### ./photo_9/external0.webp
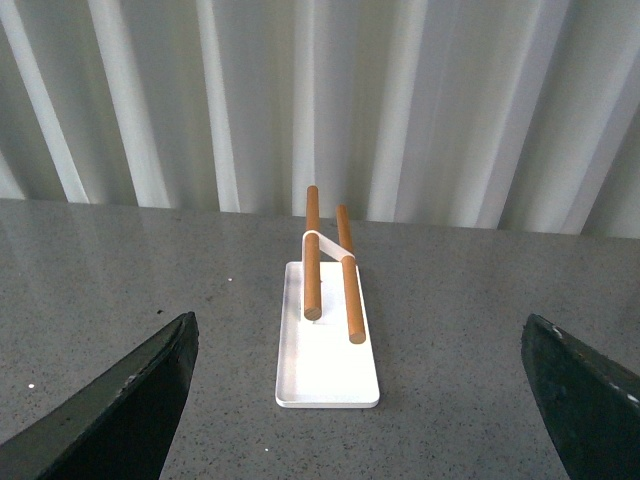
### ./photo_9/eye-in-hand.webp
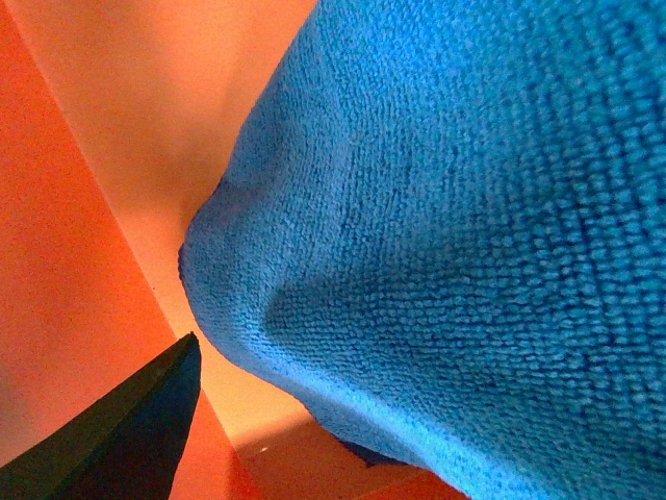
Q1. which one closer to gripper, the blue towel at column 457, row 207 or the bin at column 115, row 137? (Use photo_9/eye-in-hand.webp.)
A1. The blue towel

